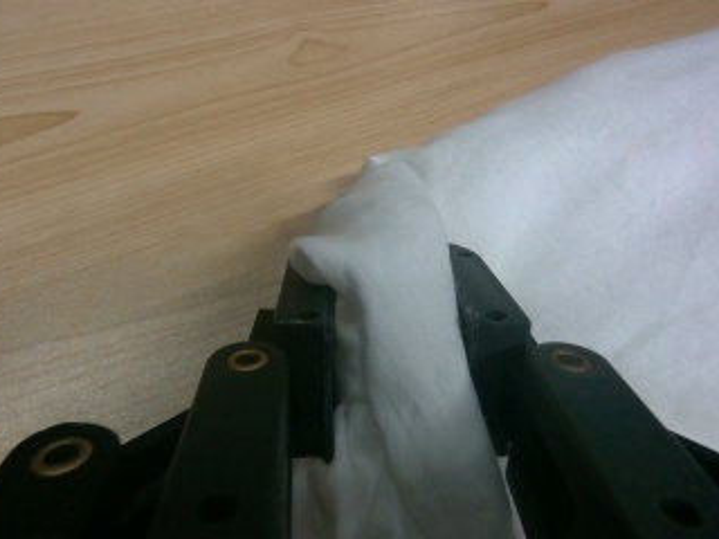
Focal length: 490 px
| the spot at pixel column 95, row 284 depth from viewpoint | 11.1 centimetres |
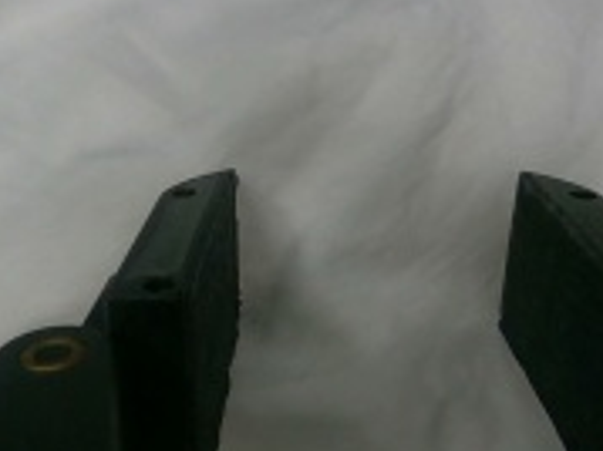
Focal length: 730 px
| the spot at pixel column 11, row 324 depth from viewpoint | 12.7 centimetres |
